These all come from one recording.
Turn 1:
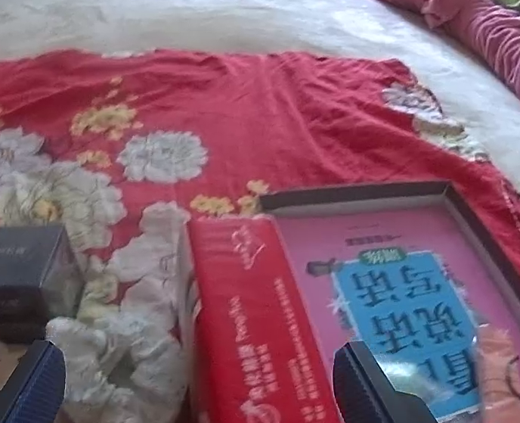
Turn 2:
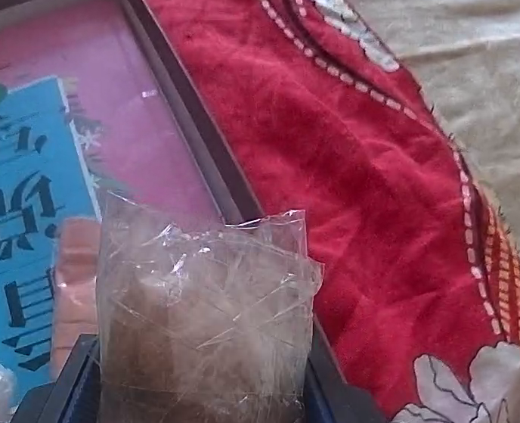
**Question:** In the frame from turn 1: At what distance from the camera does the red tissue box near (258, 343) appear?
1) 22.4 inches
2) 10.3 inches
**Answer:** 2

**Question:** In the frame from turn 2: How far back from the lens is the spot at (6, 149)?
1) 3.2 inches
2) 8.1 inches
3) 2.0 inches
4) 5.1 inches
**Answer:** 2

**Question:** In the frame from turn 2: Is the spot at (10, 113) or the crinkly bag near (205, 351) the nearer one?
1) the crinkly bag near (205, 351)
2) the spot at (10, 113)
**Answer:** 1

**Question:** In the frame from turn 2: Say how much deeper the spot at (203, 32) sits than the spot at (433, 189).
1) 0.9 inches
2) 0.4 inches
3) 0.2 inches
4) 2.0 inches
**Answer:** 4

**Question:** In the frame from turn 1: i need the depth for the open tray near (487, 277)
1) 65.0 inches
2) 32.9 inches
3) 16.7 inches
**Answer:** 3

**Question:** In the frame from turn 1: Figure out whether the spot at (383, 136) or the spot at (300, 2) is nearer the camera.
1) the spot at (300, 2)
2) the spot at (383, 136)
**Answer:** 2

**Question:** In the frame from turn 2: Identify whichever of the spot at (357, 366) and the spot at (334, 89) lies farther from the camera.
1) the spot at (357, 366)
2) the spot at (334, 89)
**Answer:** 2

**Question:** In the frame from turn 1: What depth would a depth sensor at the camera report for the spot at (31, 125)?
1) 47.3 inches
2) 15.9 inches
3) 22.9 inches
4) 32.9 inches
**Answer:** 3

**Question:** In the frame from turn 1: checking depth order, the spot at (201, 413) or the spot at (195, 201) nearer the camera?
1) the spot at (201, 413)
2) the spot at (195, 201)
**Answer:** 1

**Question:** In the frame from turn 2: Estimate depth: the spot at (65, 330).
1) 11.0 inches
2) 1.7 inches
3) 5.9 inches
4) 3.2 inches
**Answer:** 3

